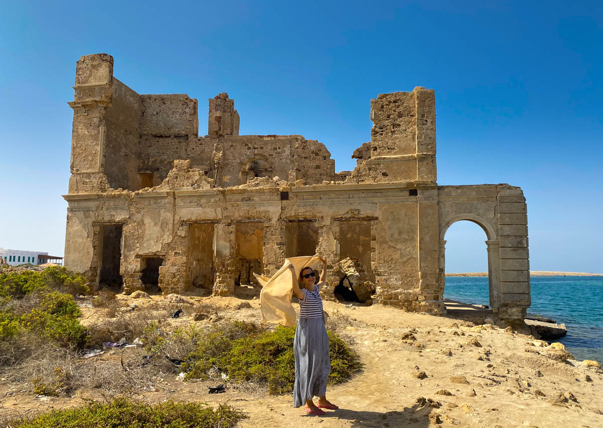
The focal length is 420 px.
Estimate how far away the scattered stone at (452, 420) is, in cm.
444.5
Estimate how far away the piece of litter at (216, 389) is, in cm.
560.2
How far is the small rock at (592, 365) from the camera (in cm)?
778.7
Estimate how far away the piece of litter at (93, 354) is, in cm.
713.9
